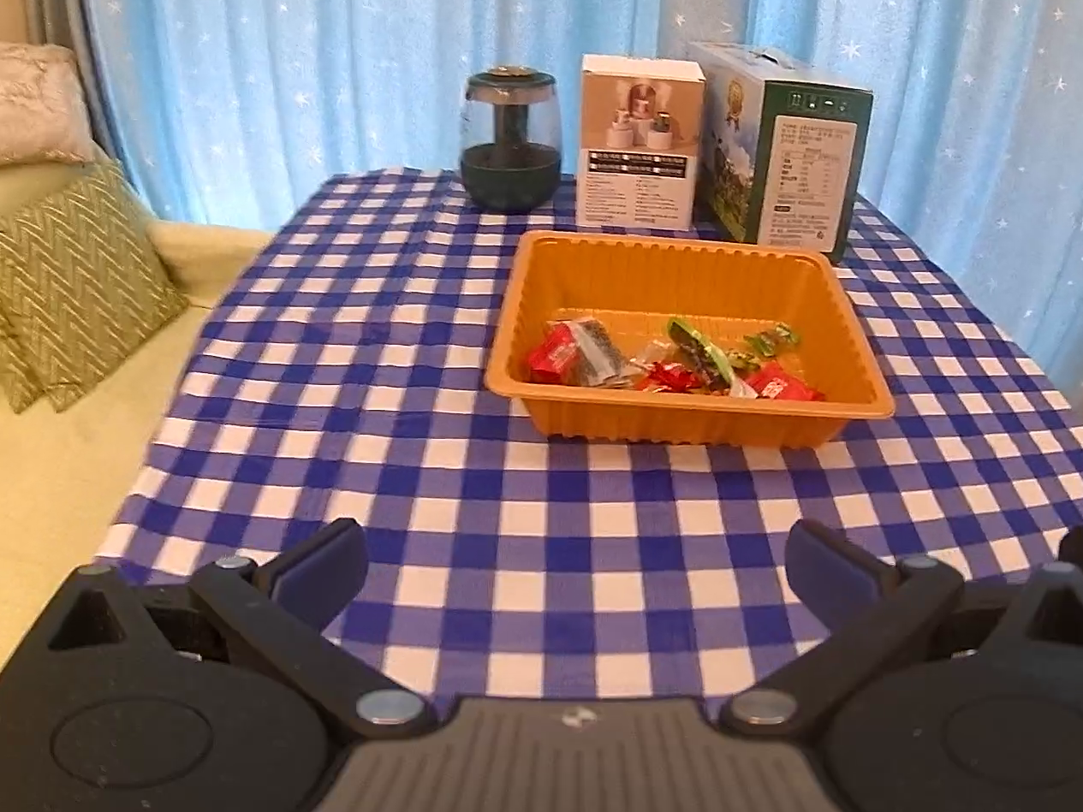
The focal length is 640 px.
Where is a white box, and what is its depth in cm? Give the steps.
Pixel: (640, 108)
Endpoints: (580, 139), (700, 145)
Size in the image = sqrt((700 - 580)^2 + (145 - 139)^2) = 120 px
Real size: about 13.4 cm
Distance = focal length * real size / size in the image = 640 * 13.4 / 120 = 71.5 cm
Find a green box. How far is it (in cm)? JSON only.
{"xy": [783, 134], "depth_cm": 58.8}
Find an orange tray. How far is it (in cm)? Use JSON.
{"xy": [731, 293], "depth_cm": 56.5}
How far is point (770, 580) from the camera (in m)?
0.360
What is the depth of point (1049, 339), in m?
0.970
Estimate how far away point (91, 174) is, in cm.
99.4
